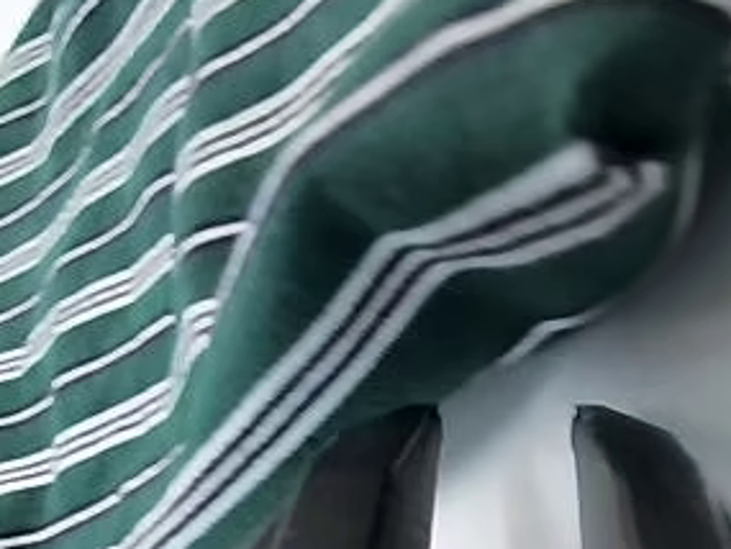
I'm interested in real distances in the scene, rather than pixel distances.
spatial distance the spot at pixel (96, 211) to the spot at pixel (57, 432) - 2.5 inches
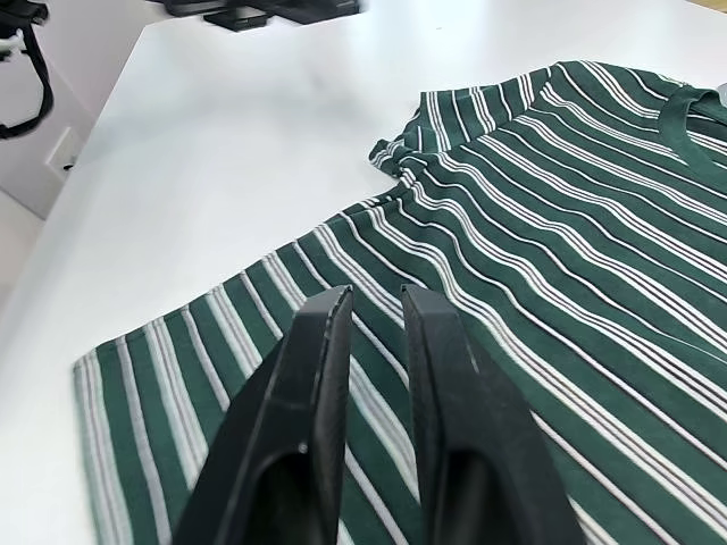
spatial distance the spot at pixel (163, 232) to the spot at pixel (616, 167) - 13.0 inches
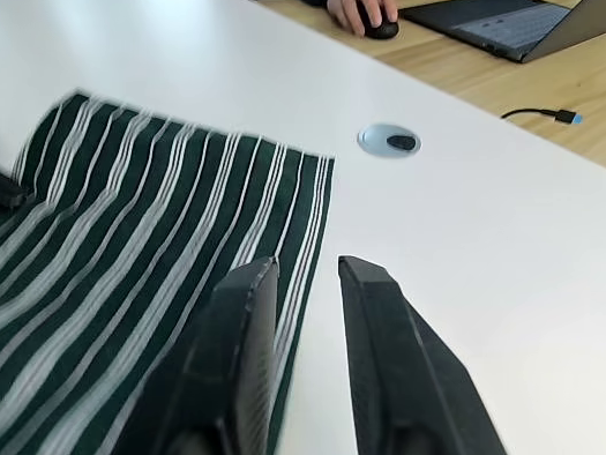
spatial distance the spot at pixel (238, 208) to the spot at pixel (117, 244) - 3.2 inches
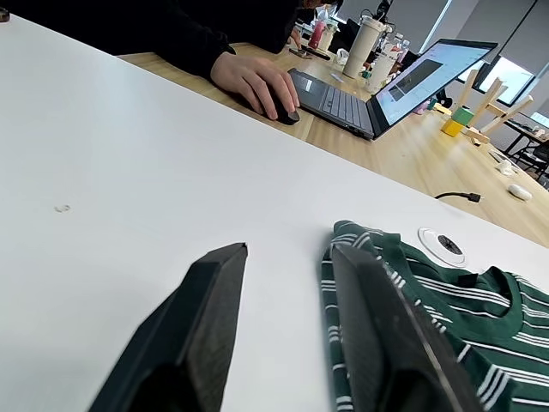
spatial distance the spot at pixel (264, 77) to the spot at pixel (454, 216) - 14.4 inches
